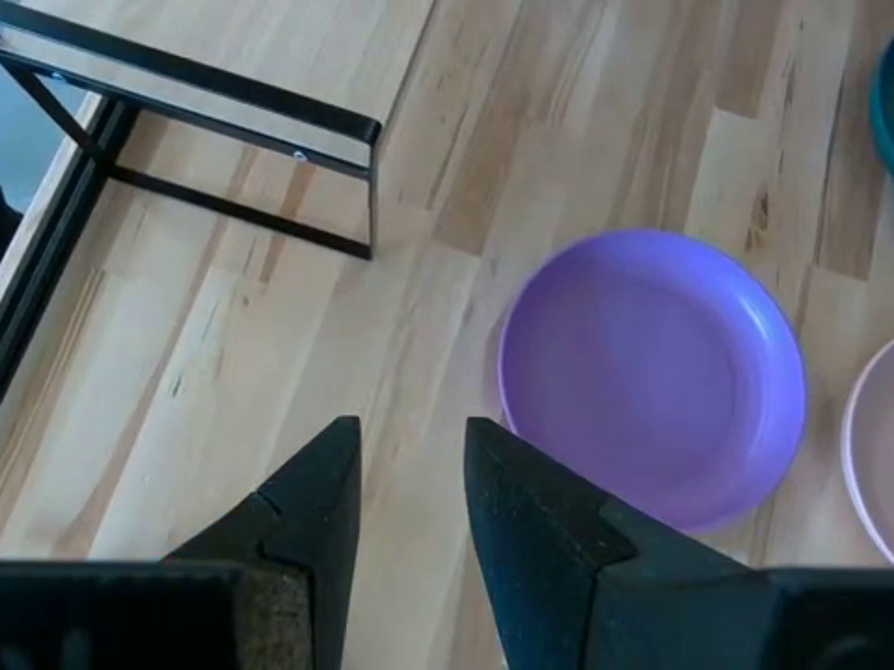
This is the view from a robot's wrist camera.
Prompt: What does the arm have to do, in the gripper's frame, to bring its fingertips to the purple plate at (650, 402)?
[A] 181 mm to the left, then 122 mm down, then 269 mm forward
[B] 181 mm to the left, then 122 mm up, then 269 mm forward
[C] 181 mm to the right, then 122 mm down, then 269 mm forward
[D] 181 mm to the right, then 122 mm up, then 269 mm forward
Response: C

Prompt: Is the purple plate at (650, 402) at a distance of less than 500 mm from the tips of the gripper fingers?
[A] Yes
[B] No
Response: A

